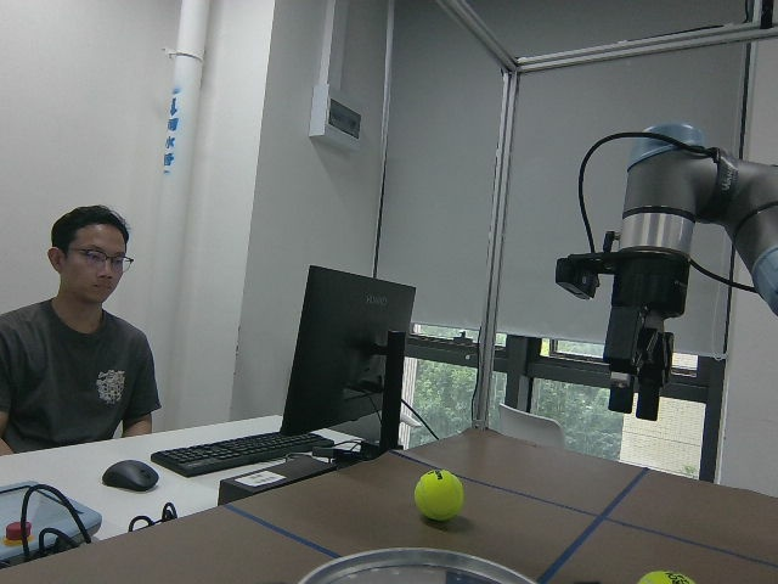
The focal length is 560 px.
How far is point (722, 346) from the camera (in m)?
2.231
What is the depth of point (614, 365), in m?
0.558
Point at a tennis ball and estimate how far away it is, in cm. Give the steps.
Pixel: (439, 493)
Edges: (439, 470), (439, 520)
Apparent size = 520 - 470 = 50 px
True size ≈ 6.4 cm
Depth = focal length · true size / apparent size = 560 · 6.4 / 50 = 71.7 cm
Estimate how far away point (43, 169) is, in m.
2.222
